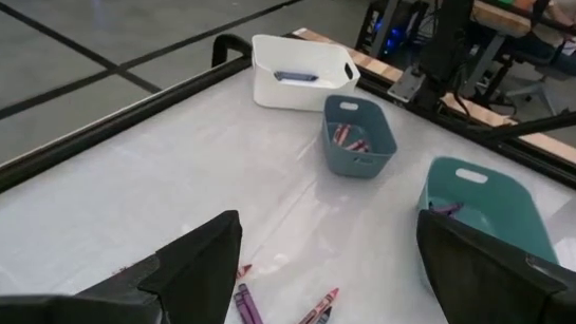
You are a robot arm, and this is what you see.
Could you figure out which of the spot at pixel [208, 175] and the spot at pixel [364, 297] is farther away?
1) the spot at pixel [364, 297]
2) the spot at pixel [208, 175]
2

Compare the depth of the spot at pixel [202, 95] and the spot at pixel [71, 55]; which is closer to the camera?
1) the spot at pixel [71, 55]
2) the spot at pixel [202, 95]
2

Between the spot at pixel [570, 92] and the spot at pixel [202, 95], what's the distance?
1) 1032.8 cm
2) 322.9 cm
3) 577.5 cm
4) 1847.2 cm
2

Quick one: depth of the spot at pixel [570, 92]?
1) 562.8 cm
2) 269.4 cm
2

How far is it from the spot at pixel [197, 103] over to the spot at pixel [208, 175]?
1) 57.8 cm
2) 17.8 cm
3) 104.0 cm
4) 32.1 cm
2

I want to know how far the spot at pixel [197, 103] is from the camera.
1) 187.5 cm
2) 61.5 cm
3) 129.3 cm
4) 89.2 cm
2

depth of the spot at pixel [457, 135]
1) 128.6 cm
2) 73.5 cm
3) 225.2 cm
2

